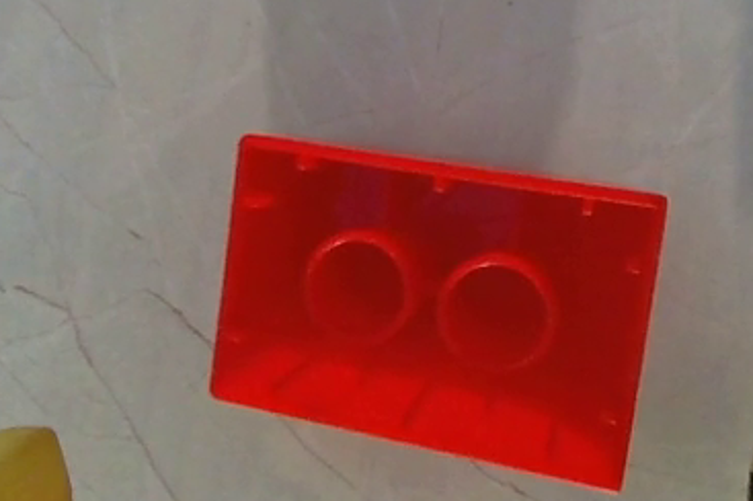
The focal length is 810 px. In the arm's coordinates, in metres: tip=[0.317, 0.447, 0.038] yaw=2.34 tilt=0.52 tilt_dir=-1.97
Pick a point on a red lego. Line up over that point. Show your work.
Red lego: at (440, 306)
Where the gripper would land: (407, 469)
Error right in the picture: about 0.005 m
Error up in the picture: about 0.019 m
Picture right, in the arm's axes = (cos(yaw), sin(yaw)) = (cos(2.34), sin(2.34)) = (-0.696, 0.718)
Picture up, in the arm's axes = (-sin(yaw), cos(yaw)) = (-0.718, -0.696)
Move = error right * picture right + error up * picture up = 0.005 * (-0.696, 0.718) + 0.019 * (-0.718, -0.696) = (-0.017, -0.010) m
New position = tip + move = (0.317, 0.447) + (-0.017, -0.010) = (0.300, 0.437) m
Distance to move = sqrt((-0.017)^2 + (-0.010)^2) = 0.01972 m
Already lined up (within 0.02 m)? 0.01972 < 0.02, so yes
